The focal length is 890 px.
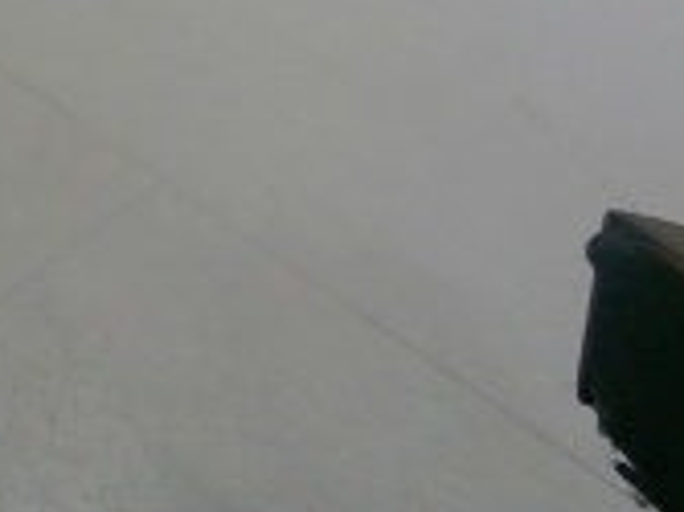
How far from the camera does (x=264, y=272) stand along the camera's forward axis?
18.1cm

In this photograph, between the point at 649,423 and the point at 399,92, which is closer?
the point at 649,423

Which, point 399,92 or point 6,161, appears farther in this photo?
point 399,92

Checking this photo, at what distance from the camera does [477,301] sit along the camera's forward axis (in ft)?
0.618

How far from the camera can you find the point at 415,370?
0.174 m

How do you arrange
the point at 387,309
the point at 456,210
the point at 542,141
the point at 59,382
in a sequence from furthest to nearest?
the point at 542,141
the point at 456,210
the point at 387,309
the point at 59,382

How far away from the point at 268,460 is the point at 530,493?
0.149 ft

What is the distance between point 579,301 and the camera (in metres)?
0.194

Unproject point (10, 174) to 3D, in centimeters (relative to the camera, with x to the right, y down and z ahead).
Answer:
(-7.2, -1.8, 18.5)

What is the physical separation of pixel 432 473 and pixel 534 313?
45mm

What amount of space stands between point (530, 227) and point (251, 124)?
0.220 feet

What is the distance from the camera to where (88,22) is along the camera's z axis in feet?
0.738

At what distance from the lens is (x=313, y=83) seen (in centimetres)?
22.6

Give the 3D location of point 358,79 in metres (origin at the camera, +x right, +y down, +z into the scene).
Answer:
(0.003, -0.045, 0.230)

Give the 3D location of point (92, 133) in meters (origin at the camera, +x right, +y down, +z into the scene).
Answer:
(-0.058, -0.028, 0.199)

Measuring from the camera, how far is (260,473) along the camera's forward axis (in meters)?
0.153

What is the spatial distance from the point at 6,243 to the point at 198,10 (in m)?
0.096

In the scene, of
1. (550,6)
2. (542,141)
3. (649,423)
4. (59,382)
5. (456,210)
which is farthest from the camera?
(550,6)

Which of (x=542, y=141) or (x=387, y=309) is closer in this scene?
(x=387, y=309)

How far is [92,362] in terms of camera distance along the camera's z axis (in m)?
0.159

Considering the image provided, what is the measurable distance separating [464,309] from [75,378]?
0.078 meters

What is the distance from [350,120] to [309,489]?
9.8cm

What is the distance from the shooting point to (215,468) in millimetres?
151
